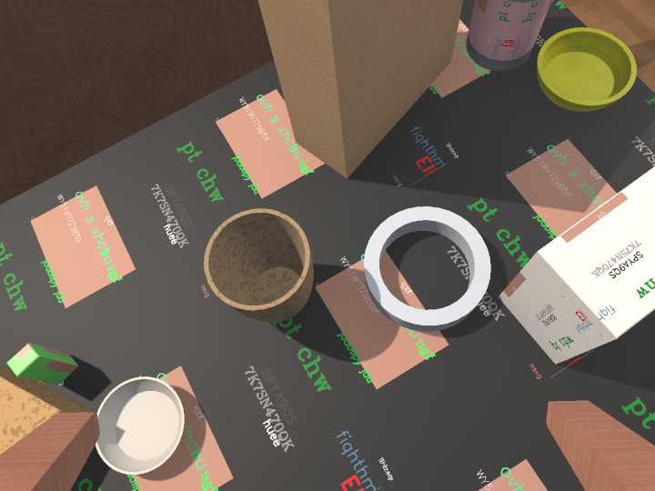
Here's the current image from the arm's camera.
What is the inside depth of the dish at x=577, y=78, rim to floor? 19 millimetres
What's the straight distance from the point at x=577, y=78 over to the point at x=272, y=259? 331 millimetres
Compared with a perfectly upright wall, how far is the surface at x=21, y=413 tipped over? 90 deg
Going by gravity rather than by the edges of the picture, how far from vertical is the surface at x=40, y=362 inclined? 1 deg
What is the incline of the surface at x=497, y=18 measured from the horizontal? 90 deg
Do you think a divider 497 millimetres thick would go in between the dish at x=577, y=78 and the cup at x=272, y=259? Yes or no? no
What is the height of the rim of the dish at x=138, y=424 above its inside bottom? 15 millimetres
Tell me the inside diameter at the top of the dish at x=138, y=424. 67 millimetres
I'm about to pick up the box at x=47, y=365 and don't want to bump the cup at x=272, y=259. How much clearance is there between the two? 143 millimetres
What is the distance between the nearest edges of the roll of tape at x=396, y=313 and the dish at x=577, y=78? 148 millimetres
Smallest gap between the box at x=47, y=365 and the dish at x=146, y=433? 45 millimetres
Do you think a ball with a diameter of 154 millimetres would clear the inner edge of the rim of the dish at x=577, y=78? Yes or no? no
